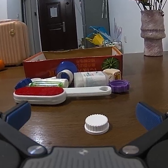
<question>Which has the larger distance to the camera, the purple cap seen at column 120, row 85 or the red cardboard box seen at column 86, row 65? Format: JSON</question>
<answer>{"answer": "red cardboard box"}</answer>
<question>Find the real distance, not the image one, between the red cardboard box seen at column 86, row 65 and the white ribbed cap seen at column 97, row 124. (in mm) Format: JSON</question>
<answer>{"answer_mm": 281}</answer>
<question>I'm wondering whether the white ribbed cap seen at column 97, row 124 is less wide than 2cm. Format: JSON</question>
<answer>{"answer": false}</answer>
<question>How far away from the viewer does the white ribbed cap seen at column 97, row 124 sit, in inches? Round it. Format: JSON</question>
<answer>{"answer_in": 9}</answer>
